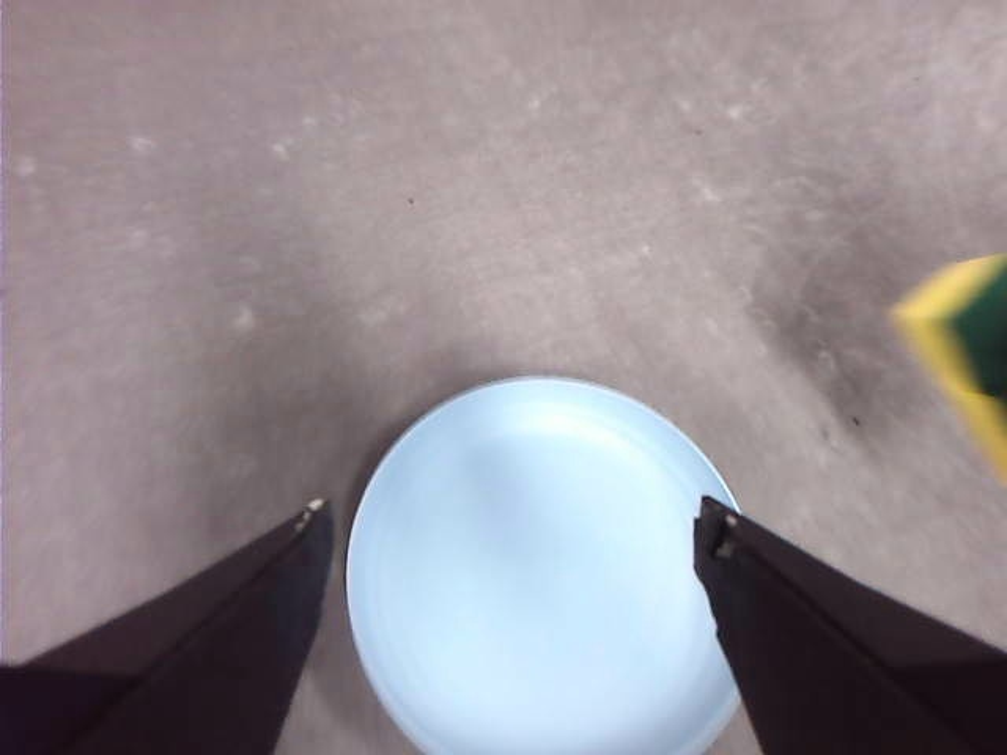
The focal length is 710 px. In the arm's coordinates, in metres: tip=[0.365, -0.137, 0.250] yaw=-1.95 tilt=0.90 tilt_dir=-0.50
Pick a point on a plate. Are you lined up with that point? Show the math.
Plate: at (529, 609)
Spot straight below the gripper: (447, 692)
Gap right in the picture ≈ 0.039 m
Gap up in the picture ≈ 0.037 m
Picture right, in the arm's axes = (cos(yaw), sin(yaw)) = (cos(-1.95), sin(-1.95)) = (-0.370, -0.929)
Picture up, in the arm's axes = (-sin(yaw), cos(yaw)) = (0.929, -0.370)
Move = gap right × picture right + gap up × picture up = 0.039 × (-0.370, -0.929) + 0.037 × (0.929, -0.370) = (0.020, -0.050) m
New position = tip + move = (0.365, -0.137) + (0.020, -0.050) = (0.385, -0.187) m
Length of the move = √(0.020² + (-0.050)²) = 0.054 m
Lined up (within 0.02 m)? 0.054 ≥ 0.02, so no
